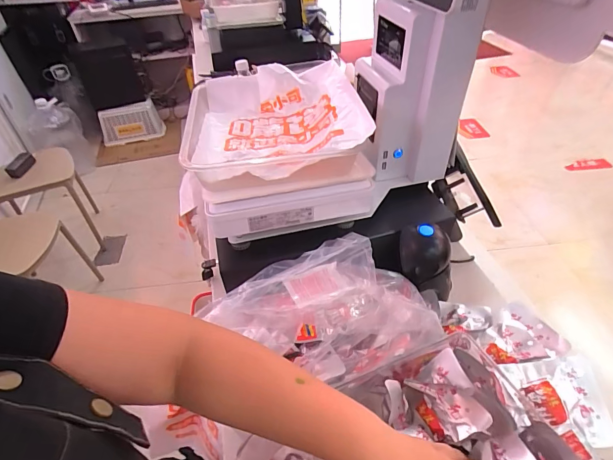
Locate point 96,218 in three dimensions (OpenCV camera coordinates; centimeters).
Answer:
(-113.3, -6.4, 195.1)

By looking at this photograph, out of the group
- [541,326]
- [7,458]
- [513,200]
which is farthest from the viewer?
[513,200]

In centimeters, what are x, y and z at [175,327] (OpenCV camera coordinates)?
(-11.5, 8.5, 31.9)

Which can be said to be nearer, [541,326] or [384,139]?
[541,326]

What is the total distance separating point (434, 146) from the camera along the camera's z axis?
23.71 inches

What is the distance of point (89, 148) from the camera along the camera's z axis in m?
2.389

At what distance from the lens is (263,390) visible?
0.309 metres

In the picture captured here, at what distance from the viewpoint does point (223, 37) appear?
1.407 m

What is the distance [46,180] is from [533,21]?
72.21 inches

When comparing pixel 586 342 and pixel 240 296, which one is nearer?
pixel 240 296

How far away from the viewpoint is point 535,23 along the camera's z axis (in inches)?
18.23

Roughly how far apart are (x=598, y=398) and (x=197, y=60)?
211.3 centimetres

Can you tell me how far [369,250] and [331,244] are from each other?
5.1 cm

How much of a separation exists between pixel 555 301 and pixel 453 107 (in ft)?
4.038

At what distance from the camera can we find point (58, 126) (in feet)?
7.169

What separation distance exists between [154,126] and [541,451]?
8.843ft

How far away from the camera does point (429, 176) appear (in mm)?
646

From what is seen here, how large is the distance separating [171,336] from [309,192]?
0.282 m

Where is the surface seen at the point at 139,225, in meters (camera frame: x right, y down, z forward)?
(-0.875, -0.023, 1.896)

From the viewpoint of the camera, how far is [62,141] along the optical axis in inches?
87.06

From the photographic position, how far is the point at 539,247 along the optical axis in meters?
1.542

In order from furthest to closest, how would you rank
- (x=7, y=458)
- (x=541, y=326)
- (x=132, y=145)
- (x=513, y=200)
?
1. (x=132, y=145)
2. (x=513, y=200)
3. (x=541, y=326)
4. (x=7, y=458)

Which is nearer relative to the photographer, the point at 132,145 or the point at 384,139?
the point at 384,139
